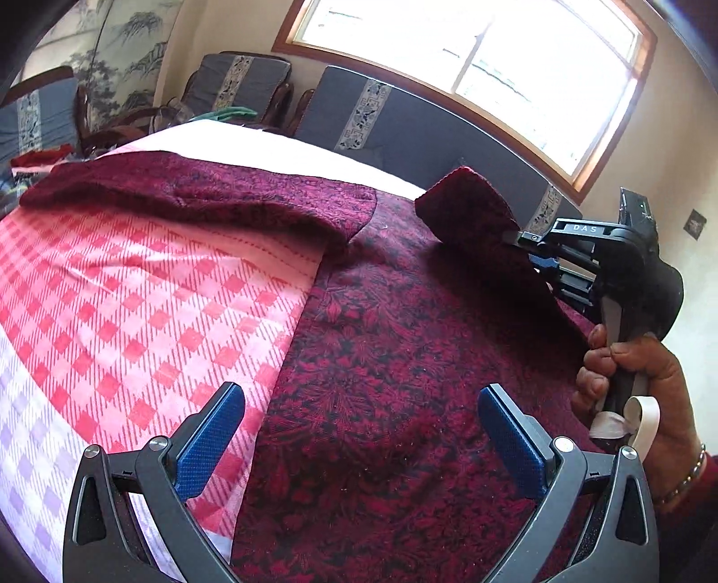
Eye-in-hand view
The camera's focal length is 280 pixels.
The surface at (176, 108) closer than the sleeve @ (471, 215)? Answer yes or no. -> No.
Relative to the dark red floral sweater @ (395, 341), how far back does the dark headboard @ (426, 130) sit? [centimeters] -> How much farther the dark headboard @ (426, 130) is than the dark red floral sweater @ (395, 341) from the camera: 87.9 centimetres.
Is the surface at (382, 106) or is the surface at (422, 458) the farther one from the camera? -> Measured from the camera, the farther of the surface at (382, 106) and the surface at (422, 458) is the surface at (382, 106).
Compute the depth of the surface at (320, 399) in camera coordinates. [centimeters] -> From where the picture was taken, the surface at (320, 399) is about 12.6 centimetres away.
